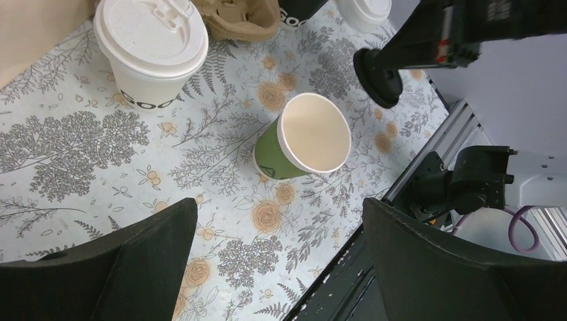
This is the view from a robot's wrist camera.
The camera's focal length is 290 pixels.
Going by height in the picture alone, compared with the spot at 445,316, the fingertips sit higher.
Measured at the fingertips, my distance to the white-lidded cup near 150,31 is 0.189 m.
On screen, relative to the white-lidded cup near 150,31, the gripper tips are lower.
